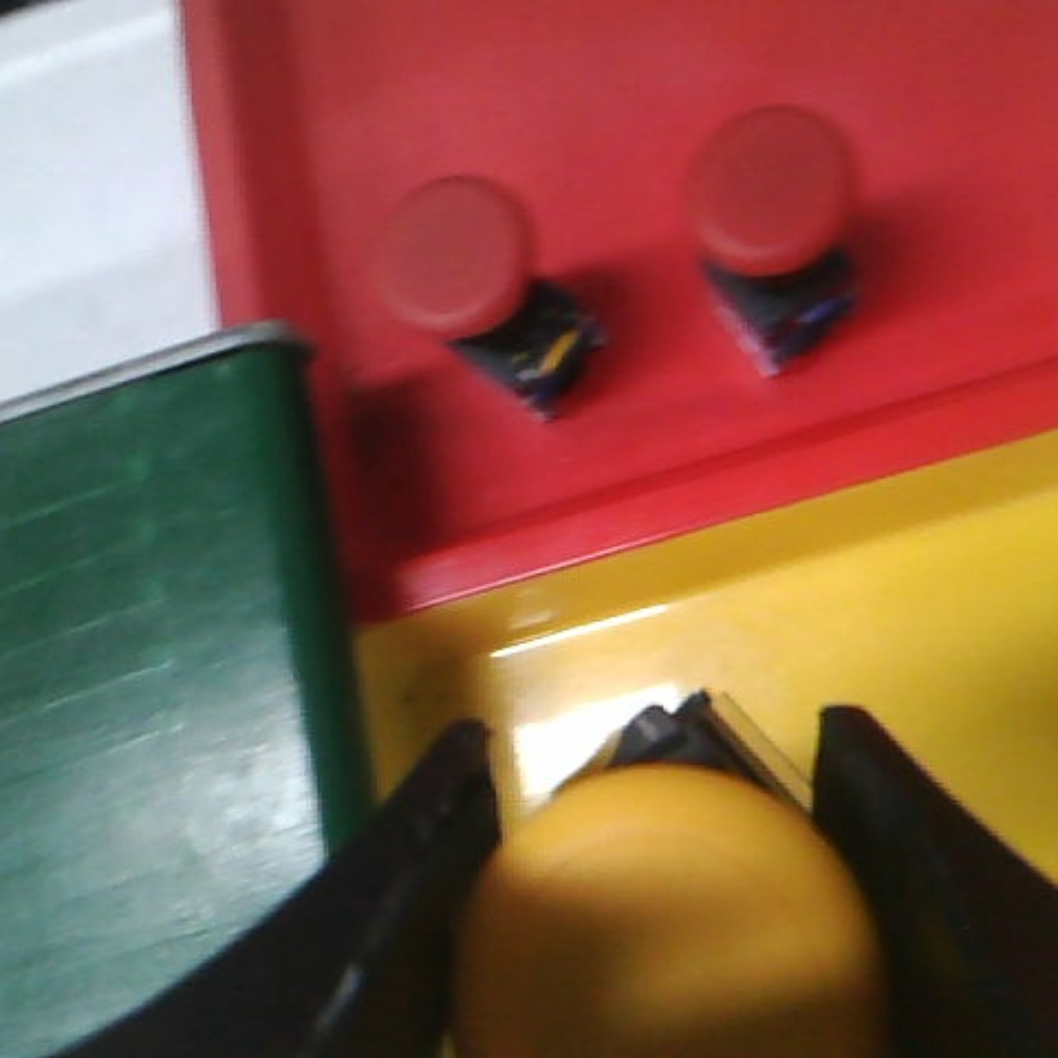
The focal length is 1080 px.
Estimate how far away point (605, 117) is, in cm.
32.6
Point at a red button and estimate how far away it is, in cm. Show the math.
Position in the image: (772, 177)
Edges: (771, 109), (771, 274)
Size in the image = 274 − 109 = 165 px
Real size ≈ 3.7 cm
Depth = focal length × real size / size in the image = 1080 × 3.7 / 165 = 24.2 cm
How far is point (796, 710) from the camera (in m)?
0.290
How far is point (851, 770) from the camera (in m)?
0.100
